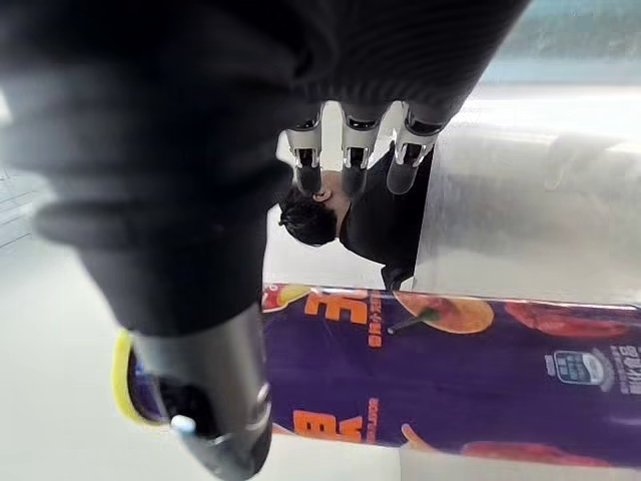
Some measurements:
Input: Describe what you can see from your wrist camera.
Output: Dark robotic fingers with silvery joints reach in from the top and left, close to a purple cylindrical package with orange lettering and food pictures. A person with dark hair and dark clothing is in the background, appearing sideways. The surroundings are mostly pale white and grey.
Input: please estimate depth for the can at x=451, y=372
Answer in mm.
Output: I'd say 92 mm.
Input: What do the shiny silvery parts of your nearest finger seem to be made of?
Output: Metal, or metal-look plastic
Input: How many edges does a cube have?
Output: Twelve
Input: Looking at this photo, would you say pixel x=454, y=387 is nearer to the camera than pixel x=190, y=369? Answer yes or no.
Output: No.
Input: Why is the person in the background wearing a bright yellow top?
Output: The person's top is not yellow; it is black.
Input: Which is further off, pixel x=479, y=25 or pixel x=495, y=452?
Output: Pixel x=495, y=452 is further.
